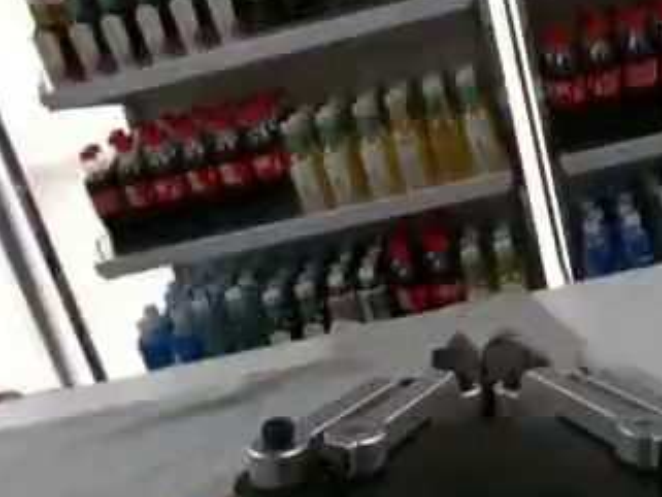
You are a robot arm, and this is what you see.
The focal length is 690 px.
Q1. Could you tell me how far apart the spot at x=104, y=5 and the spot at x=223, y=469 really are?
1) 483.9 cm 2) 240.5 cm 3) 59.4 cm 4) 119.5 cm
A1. 4) 119.5 cm

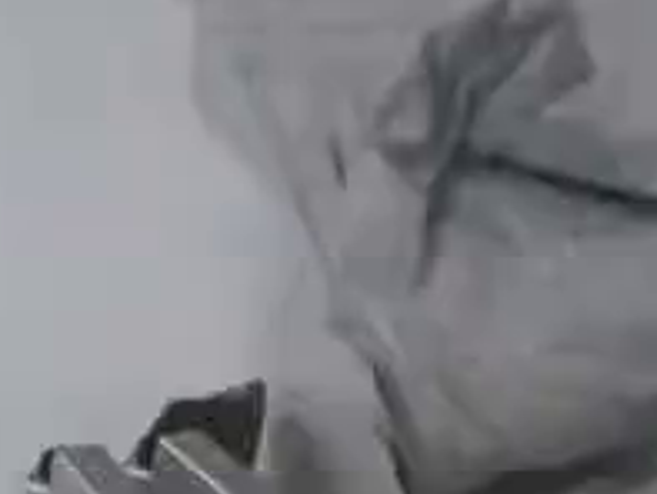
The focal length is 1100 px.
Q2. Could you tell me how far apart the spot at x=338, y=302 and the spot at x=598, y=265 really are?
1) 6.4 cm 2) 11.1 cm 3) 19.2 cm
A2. 1) 6.4 cm

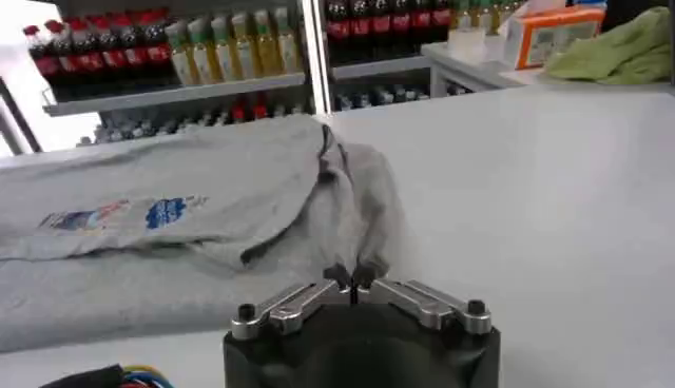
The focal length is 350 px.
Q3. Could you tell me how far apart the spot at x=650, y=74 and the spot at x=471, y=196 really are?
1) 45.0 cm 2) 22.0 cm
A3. 1) 45.0 cm

